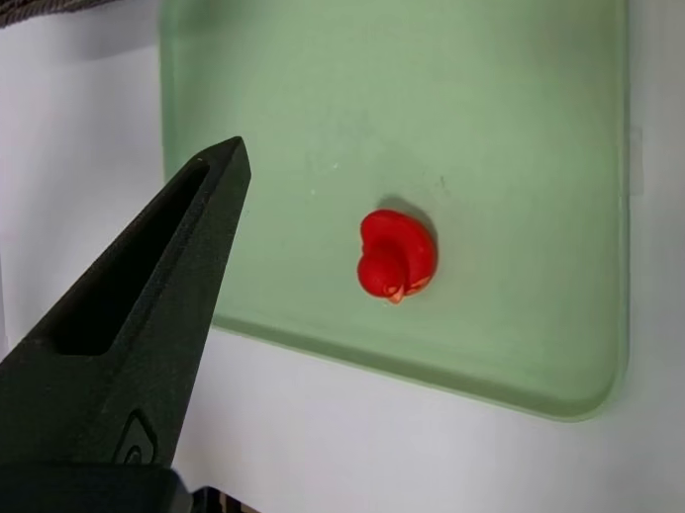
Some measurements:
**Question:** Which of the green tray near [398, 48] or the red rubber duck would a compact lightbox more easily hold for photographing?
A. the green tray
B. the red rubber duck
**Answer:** B

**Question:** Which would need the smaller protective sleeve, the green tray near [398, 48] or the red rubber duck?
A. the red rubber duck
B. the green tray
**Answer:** A

